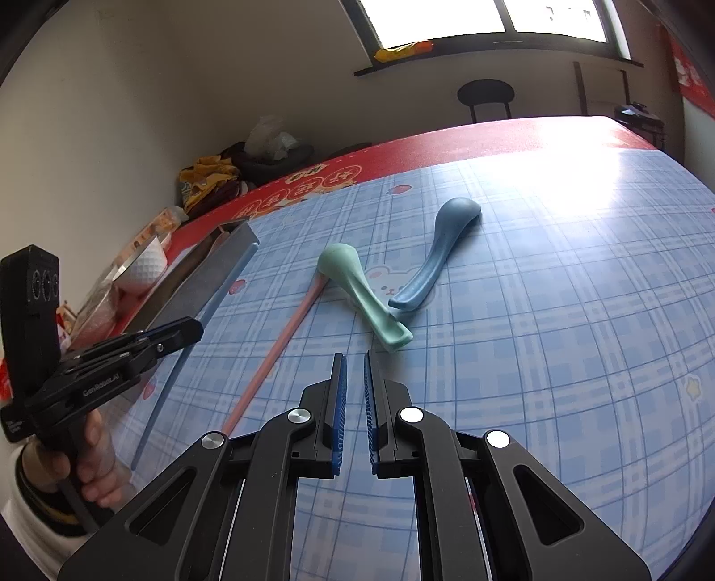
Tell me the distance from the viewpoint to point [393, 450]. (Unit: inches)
2.7 in

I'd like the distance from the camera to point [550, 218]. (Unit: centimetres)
18.4 cm

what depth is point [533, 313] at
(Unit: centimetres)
13.9 cm

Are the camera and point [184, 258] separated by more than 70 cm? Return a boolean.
false

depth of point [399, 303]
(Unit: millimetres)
164 mm

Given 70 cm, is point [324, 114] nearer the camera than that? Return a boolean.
false

